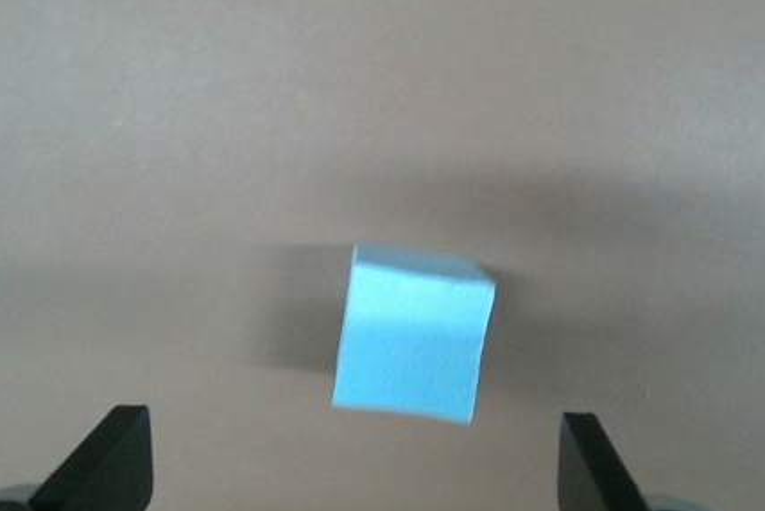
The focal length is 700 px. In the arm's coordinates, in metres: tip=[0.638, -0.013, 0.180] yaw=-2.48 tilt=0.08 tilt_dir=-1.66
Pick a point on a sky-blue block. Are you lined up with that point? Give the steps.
Sky-blue block: pixel (414, 332)
Where the gripper would land: (359, 336)
Offset right in the image ≈ 0.022 m
Offset up in the image ≈ 0.001 m
Image right, in the arm's axes = (cos(yaw), sin(yaw)) = (cos(-2.48), sin(-2.48)) = (-0.789, -0.614)
Image up, in the arm's axes = (-sin(yaw), cos(yaw)) = (0.614, -0.789)
Move = offset right × image right + offset up × image up = 0.022 × (-0.789, -0.614) + 0.001 × (0.614, -0.789) = (-0.017, -0.014) m
Goal = tip + move = (0.638, -0.013) + (-0.017, -0.014) = (0.621, -0.027) m
Length of the move = √((-0.017)² + (-0.014)²) = 0.022 m
Lined up (within 0.02 m)? 0.022 ≥ 0.02, so no
